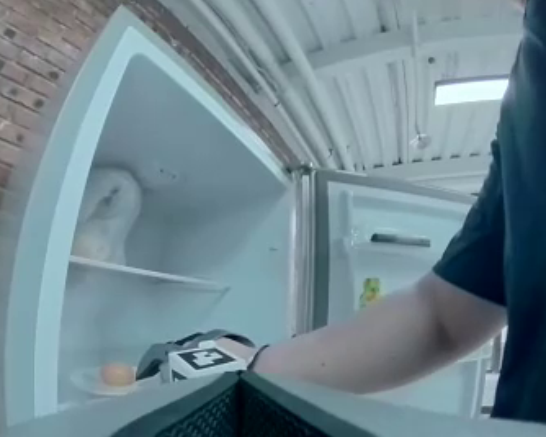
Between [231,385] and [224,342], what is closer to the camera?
[231,385]

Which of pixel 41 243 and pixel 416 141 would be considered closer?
pixel 41 243

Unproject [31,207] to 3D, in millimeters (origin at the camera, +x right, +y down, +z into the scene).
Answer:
(-170, -14, 130)

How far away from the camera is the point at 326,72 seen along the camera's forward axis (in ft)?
5.467

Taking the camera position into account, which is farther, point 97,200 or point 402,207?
point 402,207

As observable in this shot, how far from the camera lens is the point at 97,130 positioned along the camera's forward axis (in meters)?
0.185

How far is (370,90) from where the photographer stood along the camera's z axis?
2.027 meters

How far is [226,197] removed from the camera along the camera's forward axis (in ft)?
1.939

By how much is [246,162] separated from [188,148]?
110mm

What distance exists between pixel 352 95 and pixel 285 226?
2.030m

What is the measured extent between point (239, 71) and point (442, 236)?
1551 millimetres

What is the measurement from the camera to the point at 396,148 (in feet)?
9.062

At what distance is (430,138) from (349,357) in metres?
2.318

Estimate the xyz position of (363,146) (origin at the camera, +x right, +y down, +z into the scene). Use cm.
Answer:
(104.1, -83.6, 278.0)

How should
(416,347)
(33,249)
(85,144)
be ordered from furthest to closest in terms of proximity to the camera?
1. (416,347)
2. (85,144)
3. (33,249)

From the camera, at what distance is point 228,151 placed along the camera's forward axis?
429 mm

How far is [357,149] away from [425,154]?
2.872ft

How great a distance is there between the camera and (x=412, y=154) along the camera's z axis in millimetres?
2839

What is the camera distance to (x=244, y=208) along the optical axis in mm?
604

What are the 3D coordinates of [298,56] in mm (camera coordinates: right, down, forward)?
(158, -937, 1329)

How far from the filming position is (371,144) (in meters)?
2.754

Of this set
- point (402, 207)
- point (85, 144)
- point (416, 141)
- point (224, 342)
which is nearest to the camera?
point (85, 144)

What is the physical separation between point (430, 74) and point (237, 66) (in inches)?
60.08
